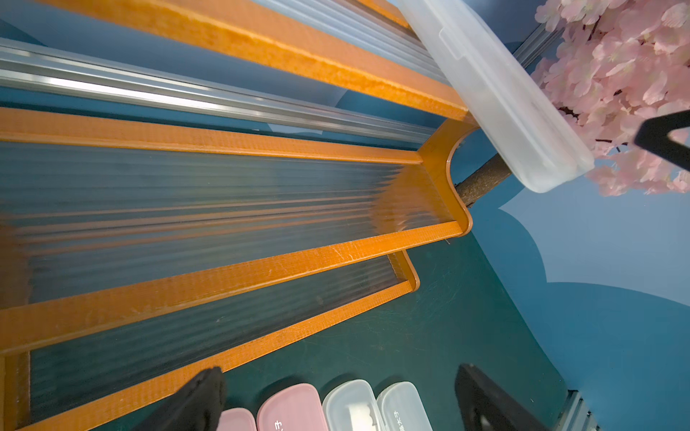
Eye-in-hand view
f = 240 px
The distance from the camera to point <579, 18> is 308 mm.
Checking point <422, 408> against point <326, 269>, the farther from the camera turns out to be point <422, 408>.
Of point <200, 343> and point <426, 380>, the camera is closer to point <200, 343>.
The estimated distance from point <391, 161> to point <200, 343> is 318 mm.
